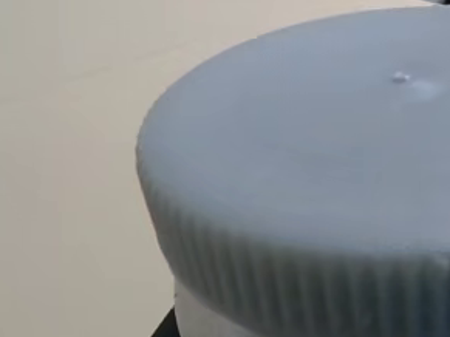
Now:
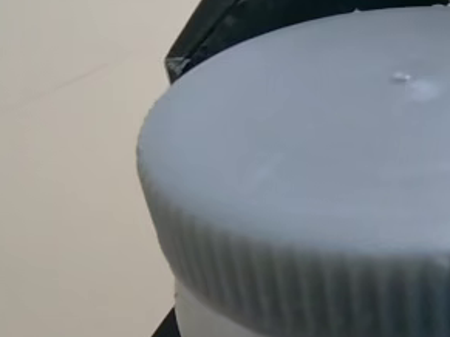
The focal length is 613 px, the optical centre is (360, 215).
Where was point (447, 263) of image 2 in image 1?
moved
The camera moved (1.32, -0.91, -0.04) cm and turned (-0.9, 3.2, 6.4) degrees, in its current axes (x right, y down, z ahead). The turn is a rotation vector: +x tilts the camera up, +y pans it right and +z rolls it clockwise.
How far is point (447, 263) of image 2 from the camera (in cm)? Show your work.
Match in image 1: it moved, so can't triangulate
Estimated depth: about 5.2 cm
